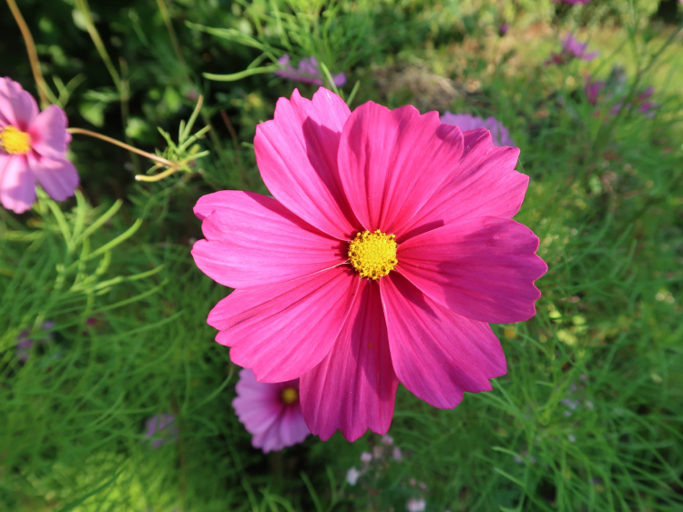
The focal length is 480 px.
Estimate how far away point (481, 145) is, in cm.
11.6
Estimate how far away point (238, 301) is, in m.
0.115
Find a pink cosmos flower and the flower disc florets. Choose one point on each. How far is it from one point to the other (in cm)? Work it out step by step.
Pink cosmos flower: pixel (370, 259), depth ≈ 12.7 cm
Flower disc florets: pixel (373, 254), depth ≈ 12.7 cm
Difference across the image ≈ 0.2 cm
Depth difference = 12.7 − 12.7 = 0.0 cm
Distance = √(difference across the image² + depth difference²) = √(0.2² + 0.0²) = 0.2 cm
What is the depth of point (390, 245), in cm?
12.7
